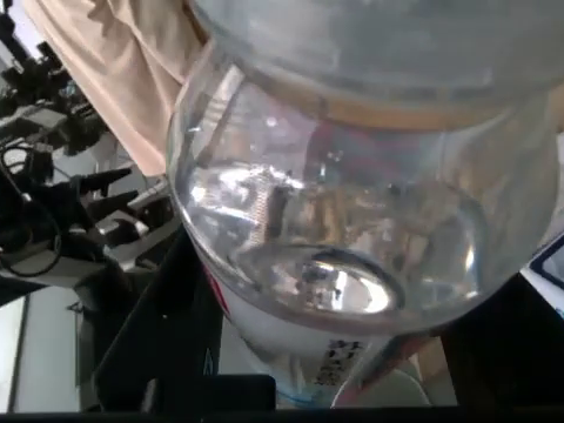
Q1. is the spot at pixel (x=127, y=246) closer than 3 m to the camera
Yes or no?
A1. Yes

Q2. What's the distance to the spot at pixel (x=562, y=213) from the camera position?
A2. About 57.6 cm

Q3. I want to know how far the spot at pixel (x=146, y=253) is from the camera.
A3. About 182.3 cm

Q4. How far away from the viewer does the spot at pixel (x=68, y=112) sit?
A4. About 136.1 cm

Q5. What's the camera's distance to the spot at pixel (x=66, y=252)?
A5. About 54.3 cm

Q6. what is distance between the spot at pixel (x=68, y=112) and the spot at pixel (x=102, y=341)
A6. About 109.3 cm

